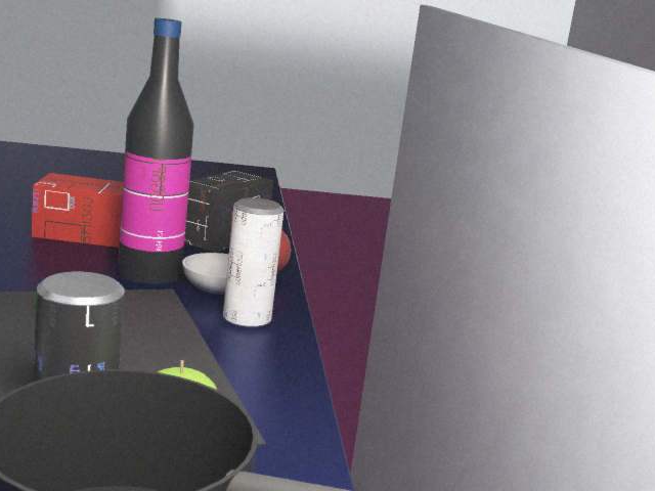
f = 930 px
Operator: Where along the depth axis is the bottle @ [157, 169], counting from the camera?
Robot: 105.9 cm.
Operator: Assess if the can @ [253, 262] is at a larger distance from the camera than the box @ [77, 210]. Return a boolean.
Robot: False
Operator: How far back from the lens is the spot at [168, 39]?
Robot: 104.0 cm.
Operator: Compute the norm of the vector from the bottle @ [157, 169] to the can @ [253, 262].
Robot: 17.4 cm.
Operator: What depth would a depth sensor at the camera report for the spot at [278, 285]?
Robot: 114.6 cm.
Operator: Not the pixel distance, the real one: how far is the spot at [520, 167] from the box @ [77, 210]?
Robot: 55.8 cm.
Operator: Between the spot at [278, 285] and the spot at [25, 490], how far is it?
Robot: 65.1 cm.
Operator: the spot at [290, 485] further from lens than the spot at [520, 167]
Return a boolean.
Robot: False
